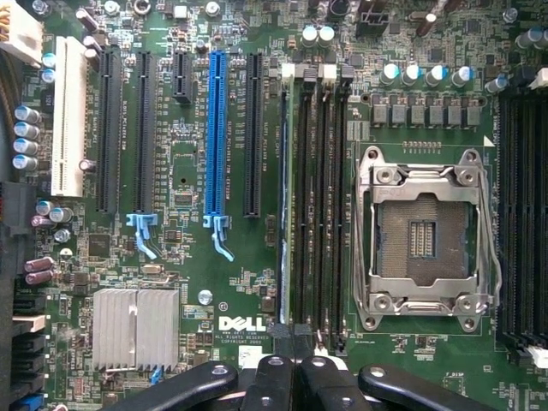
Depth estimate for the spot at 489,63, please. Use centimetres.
Approximately 19 centimetres.
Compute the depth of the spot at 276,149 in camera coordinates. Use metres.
0.19 metres from the camera.
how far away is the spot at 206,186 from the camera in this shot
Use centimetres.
About 19 centimetres from the camera.
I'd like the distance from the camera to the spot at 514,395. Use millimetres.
The depth is 189 millimetres.
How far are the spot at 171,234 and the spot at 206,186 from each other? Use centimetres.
I get 3 centimetres.
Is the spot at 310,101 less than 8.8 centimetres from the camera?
no
